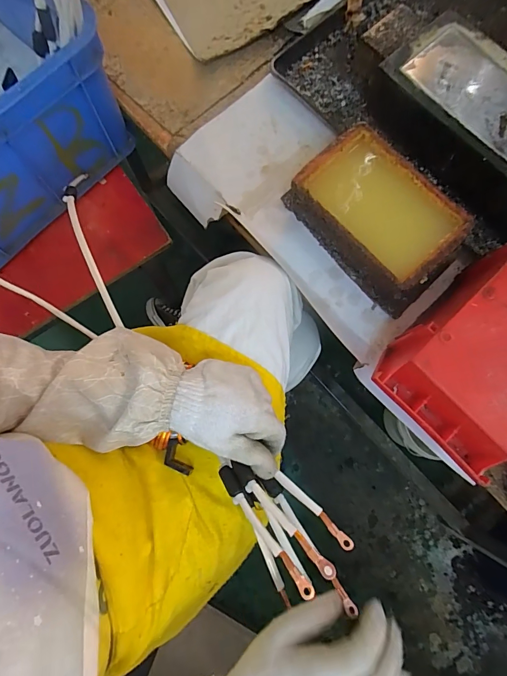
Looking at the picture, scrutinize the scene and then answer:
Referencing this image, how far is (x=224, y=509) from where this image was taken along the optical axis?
39.5 cm

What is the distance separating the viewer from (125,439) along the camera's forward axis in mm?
332

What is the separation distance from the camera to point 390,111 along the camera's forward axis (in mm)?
525

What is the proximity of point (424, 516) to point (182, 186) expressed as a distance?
3.933 feet

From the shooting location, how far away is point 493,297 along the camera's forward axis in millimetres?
383

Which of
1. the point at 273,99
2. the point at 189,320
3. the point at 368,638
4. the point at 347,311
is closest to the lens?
the point at 368,638

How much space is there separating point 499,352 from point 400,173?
0.25 metres

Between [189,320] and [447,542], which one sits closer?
[189,320]

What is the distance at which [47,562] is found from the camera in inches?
8.81

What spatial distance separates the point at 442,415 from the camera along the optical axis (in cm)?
39.7

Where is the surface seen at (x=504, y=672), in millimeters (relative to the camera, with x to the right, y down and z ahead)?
(739, 985, 1083)

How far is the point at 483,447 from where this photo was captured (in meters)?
0.38

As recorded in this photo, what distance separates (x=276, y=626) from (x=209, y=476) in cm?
14.5

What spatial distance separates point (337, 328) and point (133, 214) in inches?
15.09

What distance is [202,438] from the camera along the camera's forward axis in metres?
0.34

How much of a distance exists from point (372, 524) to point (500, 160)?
106.7 centimetres

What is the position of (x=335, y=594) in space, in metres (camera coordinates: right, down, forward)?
(0.075, 0.235, 0.337)

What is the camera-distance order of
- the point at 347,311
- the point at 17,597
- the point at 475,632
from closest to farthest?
the point at 17,597, the point at 347,311, the point at 475,632

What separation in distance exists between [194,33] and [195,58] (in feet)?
0.15

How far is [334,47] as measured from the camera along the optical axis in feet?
1.91

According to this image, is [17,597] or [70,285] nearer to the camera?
[17,597]

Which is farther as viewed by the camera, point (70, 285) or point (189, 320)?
point (70, 285)

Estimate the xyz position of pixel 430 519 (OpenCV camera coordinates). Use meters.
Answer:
(0.558, 0.575, 1.164)
